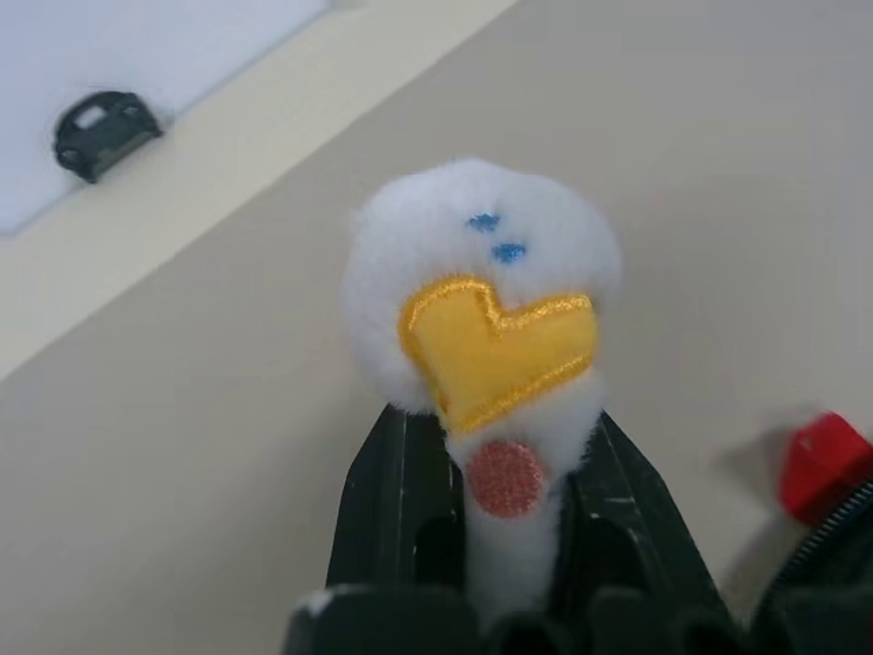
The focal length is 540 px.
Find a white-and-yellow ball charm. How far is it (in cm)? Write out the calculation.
Location: (482, 294)
Opposite edges: (368, 377), (601, 406)
Size in pixels = √((601 − 368)² + (406 − 377)²) = 235 px
Actual size ≈ 3.0 cm
Depth = focal length × actual size ÷ size in pixels = 540 × 3.0 ÷ 235 = 6.9 cm
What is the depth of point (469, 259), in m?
0.069
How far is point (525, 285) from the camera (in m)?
0.067
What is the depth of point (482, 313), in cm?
6.5
